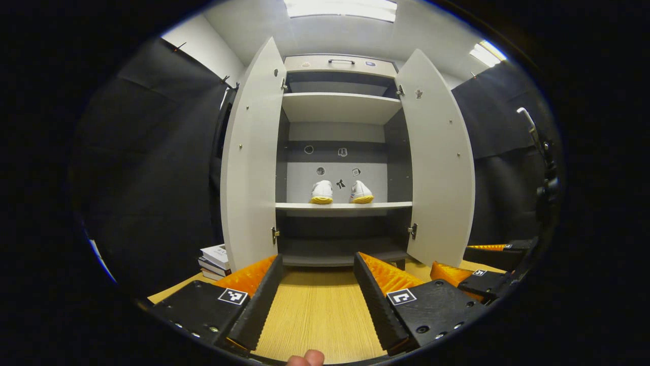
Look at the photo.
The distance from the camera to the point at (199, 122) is 678mm.
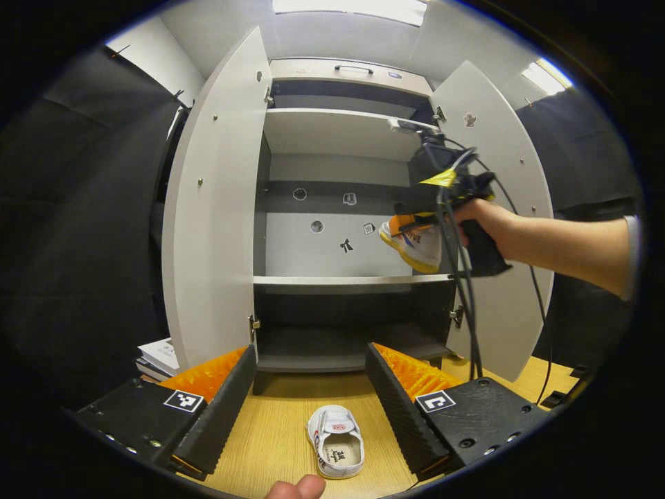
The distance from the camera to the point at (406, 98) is 491mm.
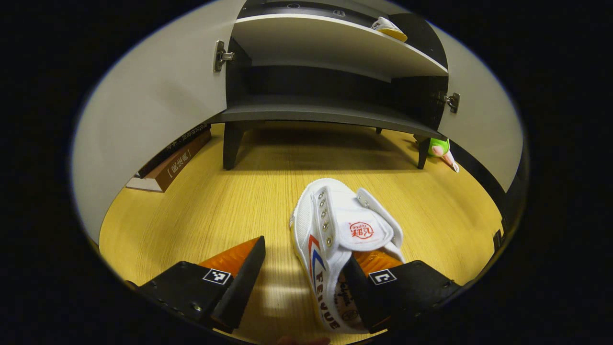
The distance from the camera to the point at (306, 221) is 149mm.
